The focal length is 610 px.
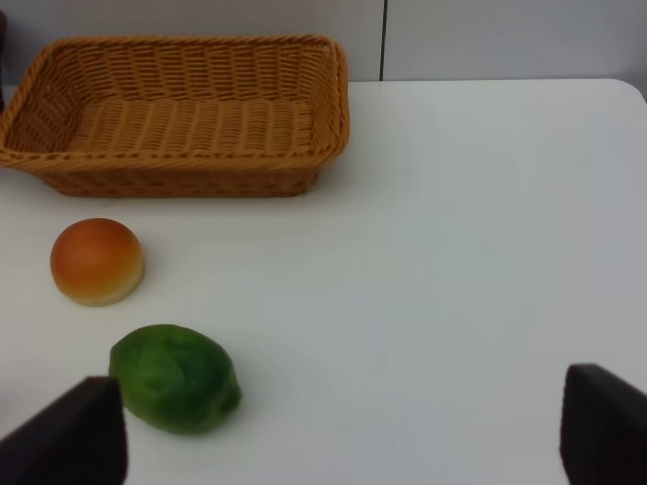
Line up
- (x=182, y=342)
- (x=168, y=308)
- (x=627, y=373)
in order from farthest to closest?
(x=168, y=308) → (x=627, y=373) → (x=182, y=342)

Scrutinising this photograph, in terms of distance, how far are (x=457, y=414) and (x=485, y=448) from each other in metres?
0.026

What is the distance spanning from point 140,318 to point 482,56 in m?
0.436

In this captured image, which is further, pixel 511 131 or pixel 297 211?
pixel 511 131

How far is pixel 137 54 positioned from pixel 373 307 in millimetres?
351

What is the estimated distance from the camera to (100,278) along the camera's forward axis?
441 millimetres

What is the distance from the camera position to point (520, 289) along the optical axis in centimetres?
46.3

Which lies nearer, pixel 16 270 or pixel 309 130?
pixel 16 270

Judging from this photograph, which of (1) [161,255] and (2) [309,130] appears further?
(2) [309,130]

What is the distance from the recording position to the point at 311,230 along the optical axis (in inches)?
20.18

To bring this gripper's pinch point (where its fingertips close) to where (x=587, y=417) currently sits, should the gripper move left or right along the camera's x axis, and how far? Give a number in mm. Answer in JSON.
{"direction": "right", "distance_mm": 42}

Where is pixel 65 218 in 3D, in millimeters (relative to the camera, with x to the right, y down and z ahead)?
(-222, -24, 530)

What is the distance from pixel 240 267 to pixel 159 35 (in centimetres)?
28.5

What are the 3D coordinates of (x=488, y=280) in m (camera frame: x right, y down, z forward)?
(0.128, 0.026, 0.470)

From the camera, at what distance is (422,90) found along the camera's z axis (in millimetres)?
652

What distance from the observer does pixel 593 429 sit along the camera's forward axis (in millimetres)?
106

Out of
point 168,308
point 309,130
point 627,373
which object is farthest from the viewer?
point 309,130

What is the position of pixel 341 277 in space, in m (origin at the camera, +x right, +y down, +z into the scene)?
(0.014, 0.024, 0.476)

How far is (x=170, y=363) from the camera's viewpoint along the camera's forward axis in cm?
35.8

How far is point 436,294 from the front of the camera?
0.462 m

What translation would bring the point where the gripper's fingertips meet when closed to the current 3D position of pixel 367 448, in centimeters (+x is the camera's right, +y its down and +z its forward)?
(2.3, 9.5, 26.2)

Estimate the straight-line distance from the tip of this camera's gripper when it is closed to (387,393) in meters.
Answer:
0.297

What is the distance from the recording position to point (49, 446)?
0.300 feet

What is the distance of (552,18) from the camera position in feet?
2.003

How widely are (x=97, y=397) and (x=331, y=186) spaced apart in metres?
0.454

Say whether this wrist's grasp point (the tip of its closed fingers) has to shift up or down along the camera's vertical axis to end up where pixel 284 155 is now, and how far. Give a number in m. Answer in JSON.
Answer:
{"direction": "up", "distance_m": 0.103}

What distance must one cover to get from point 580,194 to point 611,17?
0.205 meters
